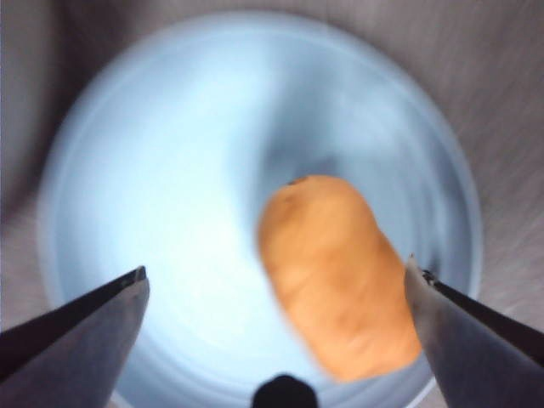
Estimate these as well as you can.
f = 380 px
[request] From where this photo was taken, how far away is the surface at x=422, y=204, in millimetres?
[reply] approximately 189 mm
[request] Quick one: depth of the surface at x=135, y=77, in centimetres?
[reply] approximately 17.8 cm
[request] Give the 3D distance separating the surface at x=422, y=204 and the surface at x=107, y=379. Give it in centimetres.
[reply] approximately 15.2 cm
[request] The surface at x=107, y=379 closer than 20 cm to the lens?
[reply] yes
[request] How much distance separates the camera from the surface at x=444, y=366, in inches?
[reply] approximately 4.3 in
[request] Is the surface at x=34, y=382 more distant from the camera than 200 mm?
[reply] no
